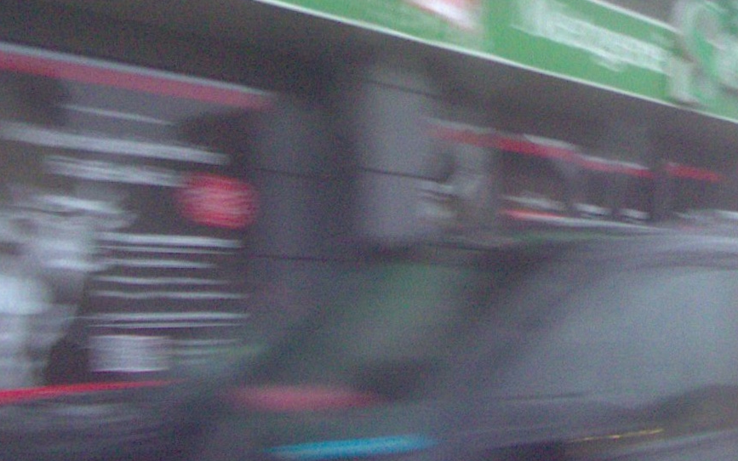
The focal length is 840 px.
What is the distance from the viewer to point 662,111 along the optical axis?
25.3 feet

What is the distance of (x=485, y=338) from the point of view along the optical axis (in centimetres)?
337

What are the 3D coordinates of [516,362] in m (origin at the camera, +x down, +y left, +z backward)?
(0.49, -0.56, -3.18)

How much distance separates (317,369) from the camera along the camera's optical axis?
2.97 metres

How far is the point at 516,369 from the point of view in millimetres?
3171

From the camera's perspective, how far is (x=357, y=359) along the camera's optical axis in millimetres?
3007

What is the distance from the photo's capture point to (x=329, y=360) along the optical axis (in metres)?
3.06

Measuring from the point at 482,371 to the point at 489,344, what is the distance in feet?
0.45

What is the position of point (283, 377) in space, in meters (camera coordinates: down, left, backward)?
(0.47, 0.28, -2.88)

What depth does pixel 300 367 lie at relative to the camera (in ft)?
9.96

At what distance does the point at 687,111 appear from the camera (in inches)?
301

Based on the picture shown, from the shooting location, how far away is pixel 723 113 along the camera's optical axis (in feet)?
24.5

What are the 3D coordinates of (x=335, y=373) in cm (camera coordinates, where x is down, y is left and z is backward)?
(51, 12, -311)

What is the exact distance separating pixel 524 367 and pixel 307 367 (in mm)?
801
